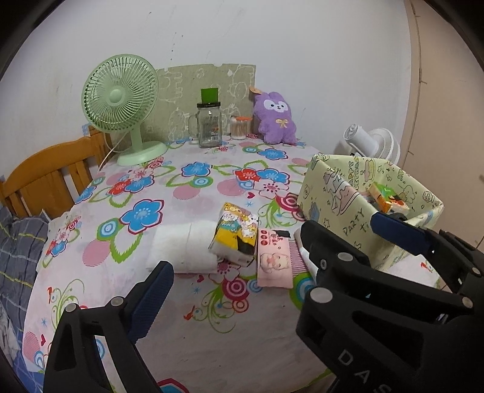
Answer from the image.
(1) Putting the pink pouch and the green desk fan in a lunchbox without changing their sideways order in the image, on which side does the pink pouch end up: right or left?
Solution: right
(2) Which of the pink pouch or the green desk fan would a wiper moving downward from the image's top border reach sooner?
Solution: the green desk fan
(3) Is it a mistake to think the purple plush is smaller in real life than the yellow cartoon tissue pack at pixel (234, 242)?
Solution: yes
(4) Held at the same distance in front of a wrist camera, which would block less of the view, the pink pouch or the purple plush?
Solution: the pink pouch
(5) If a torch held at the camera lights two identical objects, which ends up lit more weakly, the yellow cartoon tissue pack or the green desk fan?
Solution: the green desk fan
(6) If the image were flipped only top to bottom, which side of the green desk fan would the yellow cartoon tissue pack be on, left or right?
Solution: right
